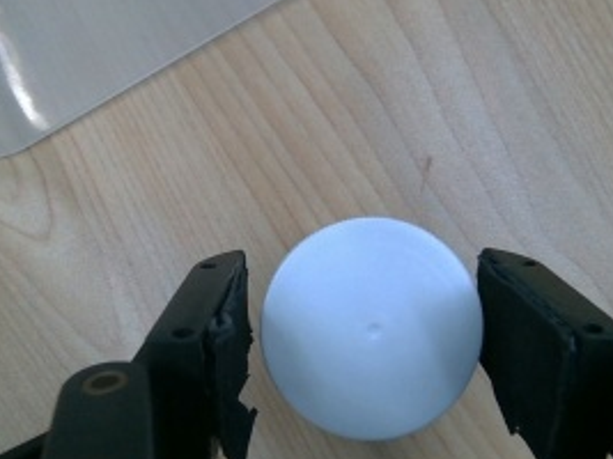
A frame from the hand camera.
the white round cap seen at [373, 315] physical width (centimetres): 4
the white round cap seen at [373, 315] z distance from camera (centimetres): 8
